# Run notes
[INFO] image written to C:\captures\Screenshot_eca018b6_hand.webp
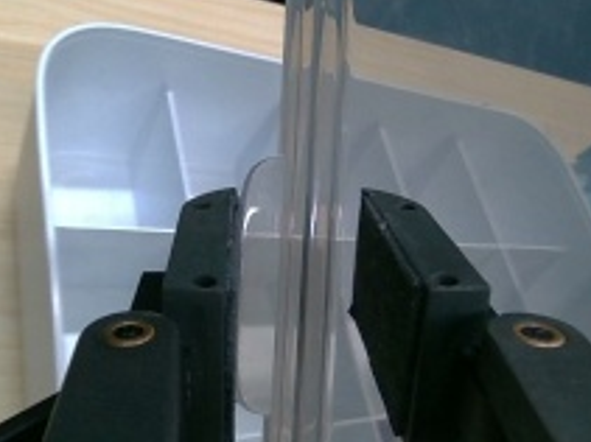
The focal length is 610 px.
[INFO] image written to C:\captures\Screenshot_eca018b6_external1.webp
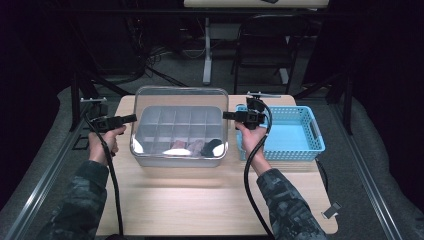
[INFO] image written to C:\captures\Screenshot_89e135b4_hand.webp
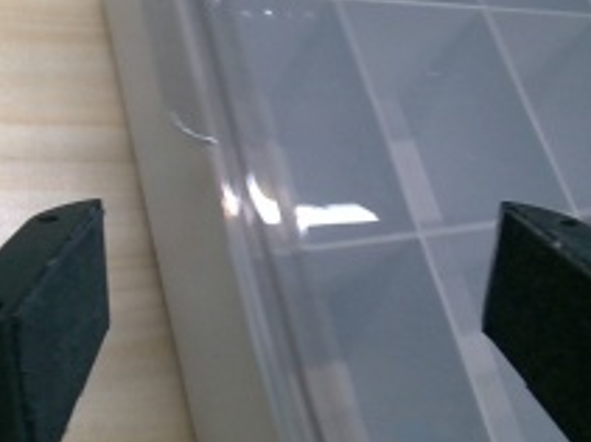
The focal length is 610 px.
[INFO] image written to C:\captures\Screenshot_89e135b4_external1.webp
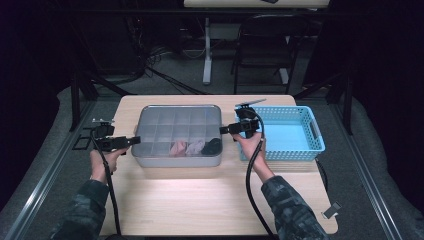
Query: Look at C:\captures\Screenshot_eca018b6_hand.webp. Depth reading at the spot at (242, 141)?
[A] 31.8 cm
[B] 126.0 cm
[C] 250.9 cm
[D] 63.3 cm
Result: A
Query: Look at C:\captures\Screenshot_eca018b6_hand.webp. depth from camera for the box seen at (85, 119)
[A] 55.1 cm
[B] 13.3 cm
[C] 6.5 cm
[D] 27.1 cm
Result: D
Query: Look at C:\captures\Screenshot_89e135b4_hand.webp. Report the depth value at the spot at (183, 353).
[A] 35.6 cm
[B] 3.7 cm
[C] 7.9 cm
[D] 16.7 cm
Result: D
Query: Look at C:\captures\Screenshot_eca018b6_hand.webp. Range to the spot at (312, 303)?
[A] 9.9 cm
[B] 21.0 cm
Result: A
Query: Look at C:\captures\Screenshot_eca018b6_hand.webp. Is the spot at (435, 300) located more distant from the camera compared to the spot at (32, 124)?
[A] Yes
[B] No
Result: B
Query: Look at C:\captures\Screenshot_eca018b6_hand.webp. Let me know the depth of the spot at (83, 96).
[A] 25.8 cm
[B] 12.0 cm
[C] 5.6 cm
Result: A
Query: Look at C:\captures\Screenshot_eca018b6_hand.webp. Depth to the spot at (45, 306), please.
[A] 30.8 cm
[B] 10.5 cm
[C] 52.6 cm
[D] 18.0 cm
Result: D
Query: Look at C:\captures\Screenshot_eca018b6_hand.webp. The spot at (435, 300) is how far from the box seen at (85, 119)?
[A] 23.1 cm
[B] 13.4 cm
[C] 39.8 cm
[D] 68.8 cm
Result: A
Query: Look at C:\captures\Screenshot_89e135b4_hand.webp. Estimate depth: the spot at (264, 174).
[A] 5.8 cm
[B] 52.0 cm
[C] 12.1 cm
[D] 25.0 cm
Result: C
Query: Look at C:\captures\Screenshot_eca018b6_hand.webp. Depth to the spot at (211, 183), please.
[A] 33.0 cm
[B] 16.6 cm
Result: A
